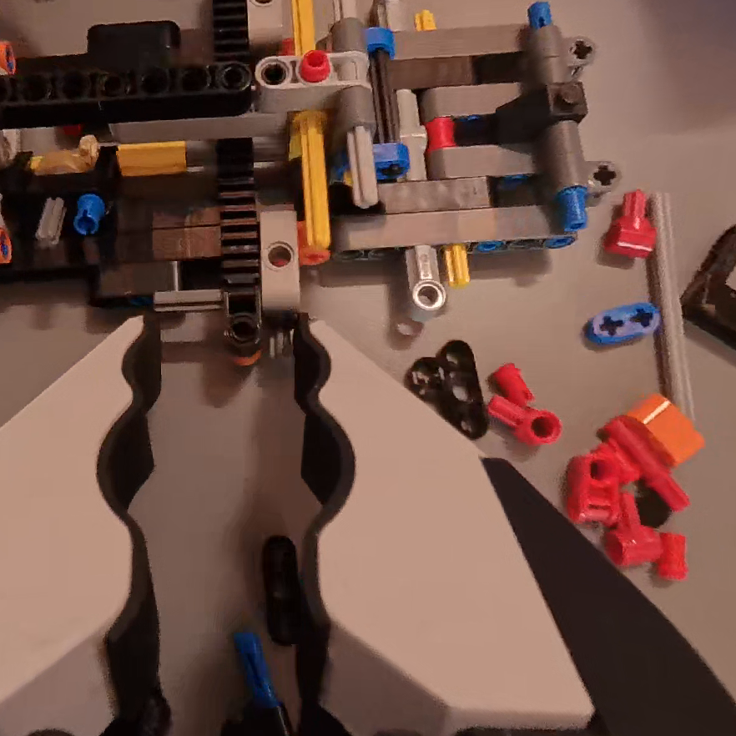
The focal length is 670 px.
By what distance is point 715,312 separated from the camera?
174 mm

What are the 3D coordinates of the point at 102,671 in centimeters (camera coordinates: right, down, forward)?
(-2.8, 3.1, 6.3)

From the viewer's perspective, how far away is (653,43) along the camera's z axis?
0.634 ft

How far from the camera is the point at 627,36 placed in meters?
0.19

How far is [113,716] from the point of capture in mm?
69

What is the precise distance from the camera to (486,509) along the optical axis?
90 mm

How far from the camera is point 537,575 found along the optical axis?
0.08m

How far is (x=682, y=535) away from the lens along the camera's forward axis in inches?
6.49

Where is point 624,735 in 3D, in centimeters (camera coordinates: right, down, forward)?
(2.2, 3.4, 6.7)

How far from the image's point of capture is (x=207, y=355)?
15.6 cm

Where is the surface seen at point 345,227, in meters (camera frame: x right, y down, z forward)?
(-0.008, -0.032, 0.157)

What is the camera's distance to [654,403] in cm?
16.8
